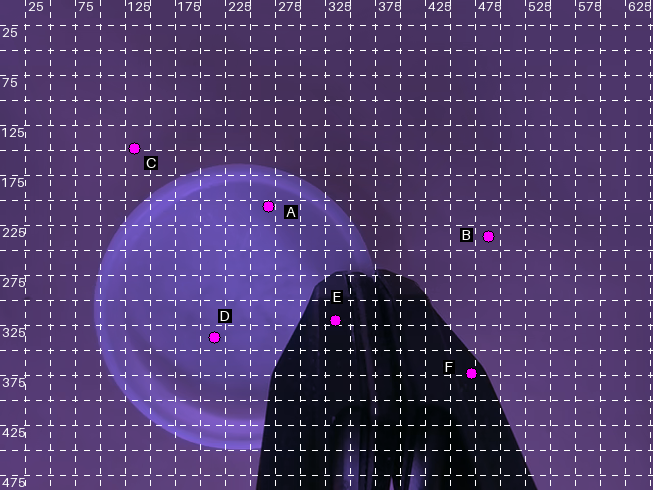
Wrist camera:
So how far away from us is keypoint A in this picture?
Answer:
10.0 cm
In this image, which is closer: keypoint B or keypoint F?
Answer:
keypoint F
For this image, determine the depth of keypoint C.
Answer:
10.3 cm
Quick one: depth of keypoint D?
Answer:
10.7 cm
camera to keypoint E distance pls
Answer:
6.9 cm
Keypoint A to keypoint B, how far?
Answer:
5.9 cm
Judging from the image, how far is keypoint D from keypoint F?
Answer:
7.0 cm
